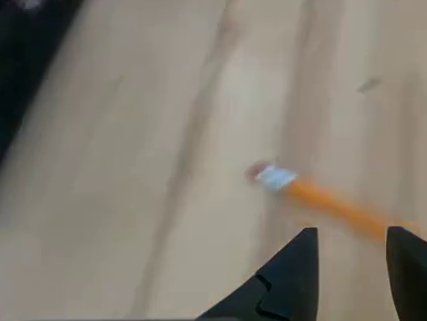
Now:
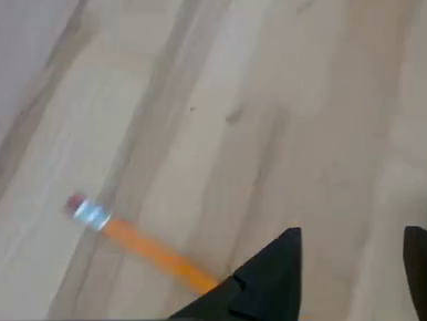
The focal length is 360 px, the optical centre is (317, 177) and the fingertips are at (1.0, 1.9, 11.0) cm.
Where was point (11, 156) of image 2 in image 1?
[195, 134]
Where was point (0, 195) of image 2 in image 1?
[192, 168]
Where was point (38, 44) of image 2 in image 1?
[199, 45]
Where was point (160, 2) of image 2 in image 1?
[287, 0]
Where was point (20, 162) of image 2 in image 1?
[203, 139]
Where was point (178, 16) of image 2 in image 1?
[303, 9]
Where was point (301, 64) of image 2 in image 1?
[413, 40]
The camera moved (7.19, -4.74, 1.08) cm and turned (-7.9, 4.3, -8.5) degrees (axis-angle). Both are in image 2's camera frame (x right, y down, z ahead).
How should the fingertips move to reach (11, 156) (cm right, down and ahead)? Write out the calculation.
In image 1: (195, 134)
Lens distortion: small
Corrected for the turn = (195, 134) rotated by (7.9, -4.3, 8.5) degrees = (172, 60)
Shift in x = 172 − 11 = 161 px
Pixels from centre = 172 − 317 = -145 px
Depth = (focal length × move right − pixels from centre × move ahead) ÷ shift = (360 × 7.19 − (-145) × 1.08) ÷ 161 = (2588.4 − (-156.6)) ÷ 161 = 2745 ÷ 161 = 17.0 cm
Right of the camera ≈ -14.6 cm
Down from the camera ≈ -1.0 cm
From the fingertips = (right, down, depth) − fingertips = (-14.6, -1.0, 17.0) − (1.0, 1.9, 11.0) = (-15.6, -2.9, 6.0) cm
Would the fingertips close on that exact spot? no
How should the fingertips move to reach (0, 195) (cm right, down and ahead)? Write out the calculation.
In image 1: (192, 168)
Lens distortion: small
Corrected for the turn = (192, 168) rotated by (7.9, -4.3, 8.5) degrees = (165, 96)
Shift in x = 165 − 0 = 165 px
Pixels from centre = 165 − 317 = -152 px
Depth = (focal length × move right − pixels from centre × move ahead) ÷ shift = (360 × 7.19 − (-152) × 1.08) ÷ 165 = (2588.4 − (-164.16)) ÷ 165 = 2752.56 ÷ 165 = 16.7 cm
Right of the camera ≈ -14.9 cm
Down from the camera ≈ 0.9 cm
From the fingertips = (right, down, depth) − fingertips = (-14.9, 0.9, 16.7) − (1.0, 1.9, 11.0) = (-15.9, -1.0, 5.7) cm
Would the fingertips close on that exact spot? no
